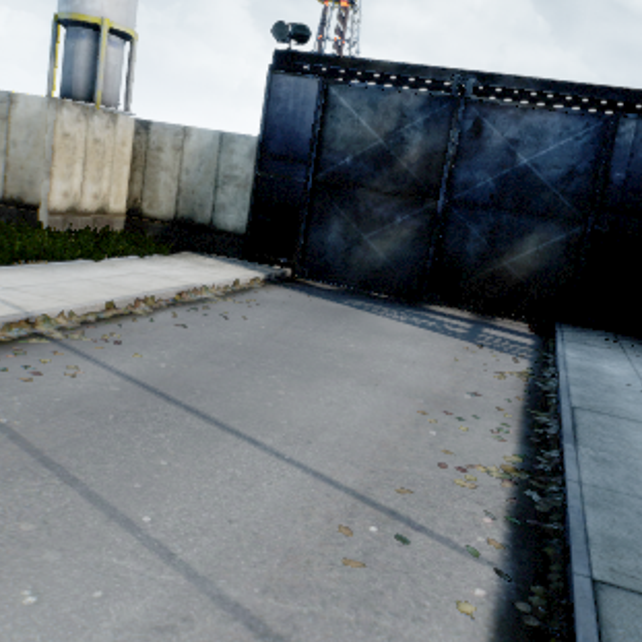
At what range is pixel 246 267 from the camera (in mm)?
18368

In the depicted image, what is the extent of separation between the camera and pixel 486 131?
17.0 m

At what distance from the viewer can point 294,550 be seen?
503cm

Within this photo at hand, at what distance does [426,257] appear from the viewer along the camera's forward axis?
59.3 feet

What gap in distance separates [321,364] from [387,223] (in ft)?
29.0

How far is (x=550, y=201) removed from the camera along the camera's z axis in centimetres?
1675

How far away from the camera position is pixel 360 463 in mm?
6767

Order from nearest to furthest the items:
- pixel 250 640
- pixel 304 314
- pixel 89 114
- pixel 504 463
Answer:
pixel 250 640
pixel 504 463
pixel 304 314
pixel 89 114

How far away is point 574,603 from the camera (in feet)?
14.6

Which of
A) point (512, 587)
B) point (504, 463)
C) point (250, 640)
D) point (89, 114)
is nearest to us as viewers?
point (250, 640)

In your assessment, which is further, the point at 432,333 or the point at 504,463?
the point at 432,333

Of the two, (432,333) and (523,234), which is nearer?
(432,333)

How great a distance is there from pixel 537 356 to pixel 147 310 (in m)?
7.72

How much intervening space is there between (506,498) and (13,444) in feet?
15.1

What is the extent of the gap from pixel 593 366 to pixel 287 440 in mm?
7483

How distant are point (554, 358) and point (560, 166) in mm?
5999

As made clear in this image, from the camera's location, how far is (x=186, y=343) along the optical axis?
10.4 metres

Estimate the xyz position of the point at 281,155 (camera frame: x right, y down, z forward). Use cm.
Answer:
(-106, -477, 1894)

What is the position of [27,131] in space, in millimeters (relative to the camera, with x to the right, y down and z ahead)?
(-7569, -4992, 17707)

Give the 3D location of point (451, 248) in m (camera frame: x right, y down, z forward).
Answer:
(3.61, -2.00, 17.81)

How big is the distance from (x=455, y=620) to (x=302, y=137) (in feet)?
52.6

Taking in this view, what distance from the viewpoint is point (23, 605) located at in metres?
4.09

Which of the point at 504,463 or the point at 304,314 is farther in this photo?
the point at 304,314
